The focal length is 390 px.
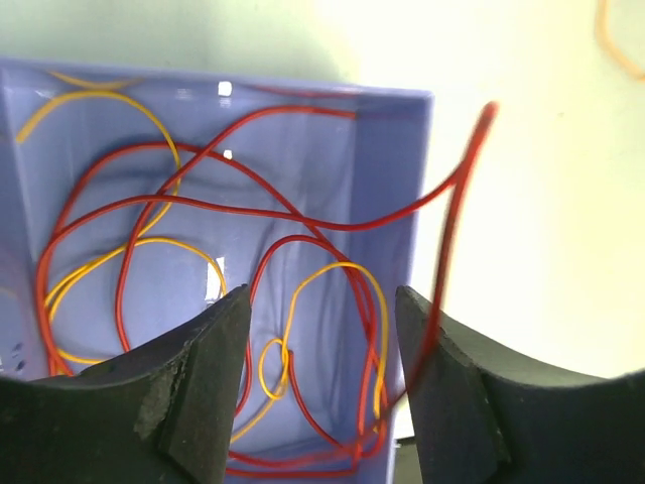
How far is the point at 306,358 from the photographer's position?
246 mm

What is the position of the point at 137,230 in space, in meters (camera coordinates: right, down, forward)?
(-0.091, -0.007, 0.189)

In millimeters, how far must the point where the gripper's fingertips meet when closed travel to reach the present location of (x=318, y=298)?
90

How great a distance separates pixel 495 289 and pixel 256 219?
0.188 metres

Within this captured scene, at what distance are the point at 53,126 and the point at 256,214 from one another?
97 mm

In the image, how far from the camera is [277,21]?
191 mm

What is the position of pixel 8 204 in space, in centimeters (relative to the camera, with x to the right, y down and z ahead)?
(-13.3, -1.7, 16.4)

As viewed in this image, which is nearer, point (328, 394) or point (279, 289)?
point (279, 289)

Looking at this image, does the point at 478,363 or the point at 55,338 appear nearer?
the point at 478,363

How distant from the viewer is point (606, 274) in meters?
0.330

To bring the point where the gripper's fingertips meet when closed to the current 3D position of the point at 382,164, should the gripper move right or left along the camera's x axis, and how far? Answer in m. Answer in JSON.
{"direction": "right", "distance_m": 0.028}

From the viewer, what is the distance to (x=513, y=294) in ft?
0.981

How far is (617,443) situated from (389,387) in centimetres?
16.1

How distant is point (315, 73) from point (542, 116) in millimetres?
161

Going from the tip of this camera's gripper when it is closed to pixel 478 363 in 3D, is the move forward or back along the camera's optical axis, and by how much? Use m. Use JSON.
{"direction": "back", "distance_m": 0.075}

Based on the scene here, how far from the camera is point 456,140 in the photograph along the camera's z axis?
24.4 centimetres

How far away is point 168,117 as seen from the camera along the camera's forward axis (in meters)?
0.184

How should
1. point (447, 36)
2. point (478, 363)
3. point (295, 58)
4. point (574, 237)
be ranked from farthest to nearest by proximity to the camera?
point (574, 237)
point (447, 36)
point (295, 58)
point (478, 363)

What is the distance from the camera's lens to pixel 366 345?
0.214 m

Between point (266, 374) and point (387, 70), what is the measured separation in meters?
0.191

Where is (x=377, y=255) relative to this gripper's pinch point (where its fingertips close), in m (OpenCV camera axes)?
(0.027, -0.012, 0.046)

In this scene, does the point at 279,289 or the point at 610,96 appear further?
the point at 610,96

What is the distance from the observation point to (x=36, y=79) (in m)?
0.161

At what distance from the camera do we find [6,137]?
164mm

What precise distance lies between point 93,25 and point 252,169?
0.090m

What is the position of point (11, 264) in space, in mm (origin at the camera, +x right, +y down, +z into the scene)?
(-131, 8, 163)

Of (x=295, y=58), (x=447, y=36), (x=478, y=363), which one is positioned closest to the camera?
(x=478, y=363)
